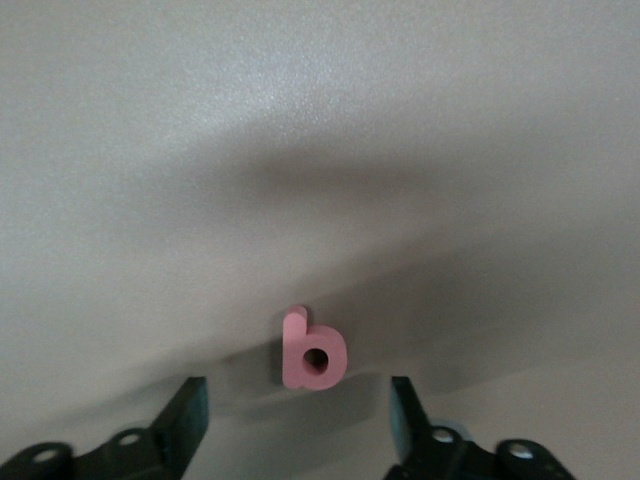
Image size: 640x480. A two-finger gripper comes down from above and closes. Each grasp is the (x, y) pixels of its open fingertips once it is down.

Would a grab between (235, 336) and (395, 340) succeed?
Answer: Yes

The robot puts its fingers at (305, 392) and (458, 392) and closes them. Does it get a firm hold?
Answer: No

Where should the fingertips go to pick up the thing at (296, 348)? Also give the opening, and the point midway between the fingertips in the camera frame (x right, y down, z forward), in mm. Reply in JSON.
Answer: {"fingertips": [[256, 343], [374, 345]], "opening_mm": 47, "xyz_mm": [-3, 40, 154]}

